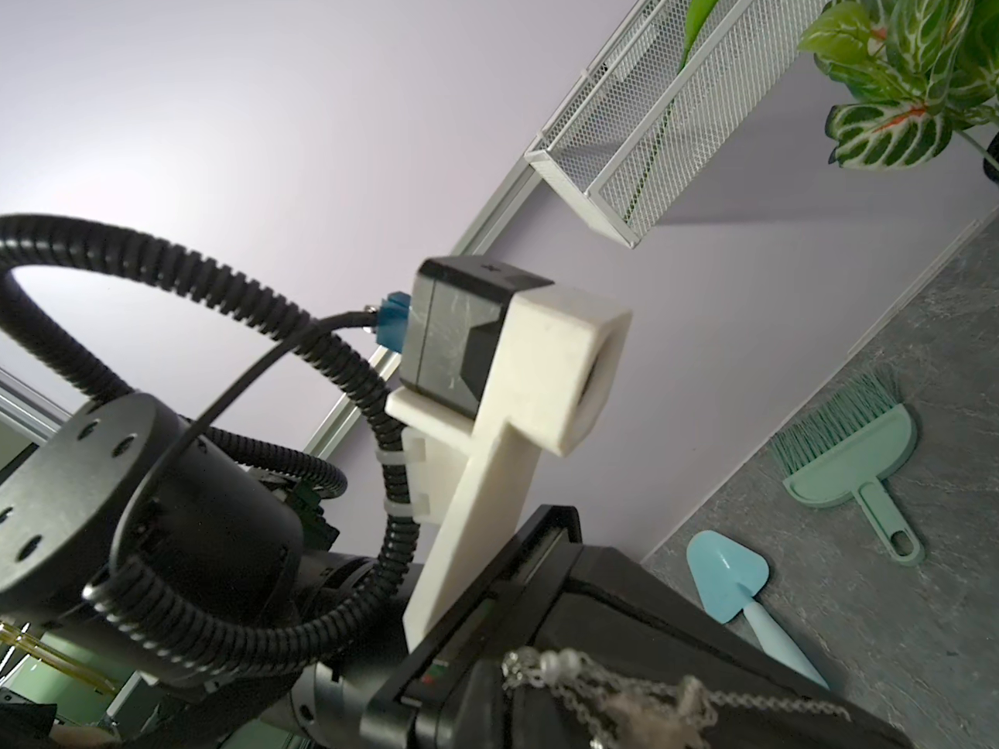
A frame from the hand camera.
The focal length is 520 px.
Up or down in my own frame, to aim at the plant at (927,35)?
up
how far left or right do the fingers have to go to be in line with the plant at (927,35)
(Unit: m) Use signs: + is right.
0.215
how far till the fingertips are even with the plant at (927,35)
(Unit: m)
0.253
